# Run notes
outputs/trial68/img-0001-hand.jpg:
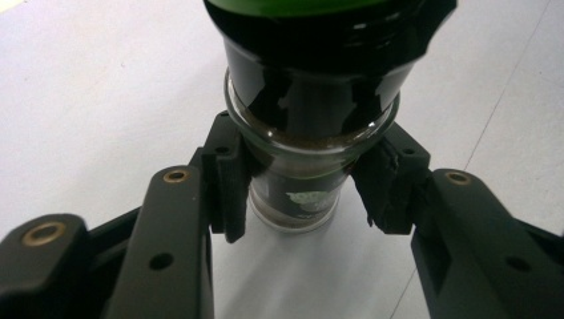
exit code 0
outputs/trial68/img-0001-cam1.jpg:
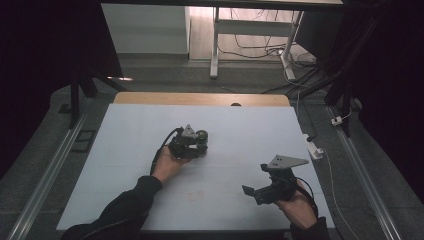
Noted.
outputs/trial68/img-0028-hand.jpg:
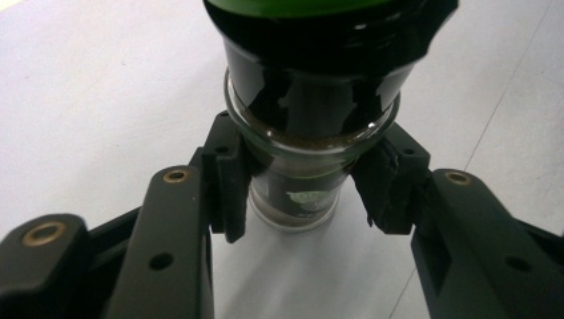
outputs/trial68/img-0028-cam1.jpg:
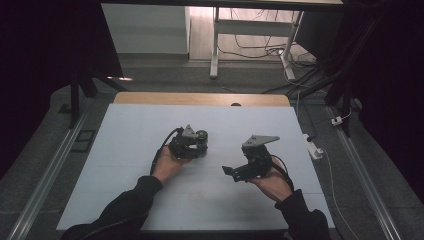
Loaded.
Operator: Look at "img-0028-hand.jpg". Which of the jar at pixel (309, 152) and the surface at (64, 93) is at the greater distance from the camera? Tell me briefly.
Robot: The more distant is the surface at (64, 93).
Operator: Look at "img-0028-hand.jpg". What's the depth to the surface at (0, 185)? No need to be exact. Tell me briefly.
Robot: 14 cm or so.
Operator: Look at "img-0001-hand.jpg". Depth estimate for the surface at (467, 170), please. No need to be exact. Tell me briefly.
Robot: Somewhere near 15 cm.
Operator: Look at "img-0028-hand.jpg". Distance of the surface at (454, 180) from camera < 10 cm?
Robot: yes
